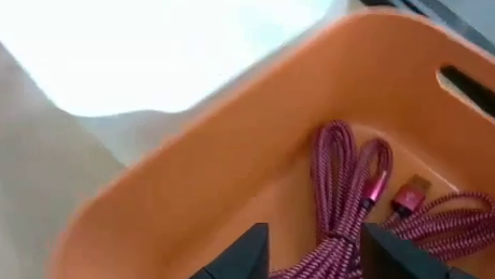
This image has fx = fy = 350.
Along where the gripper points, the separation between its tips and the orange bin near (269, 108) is 0.077 m.
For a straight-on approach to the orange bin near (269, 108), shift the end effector 0.021 m left and 0.029 m up.
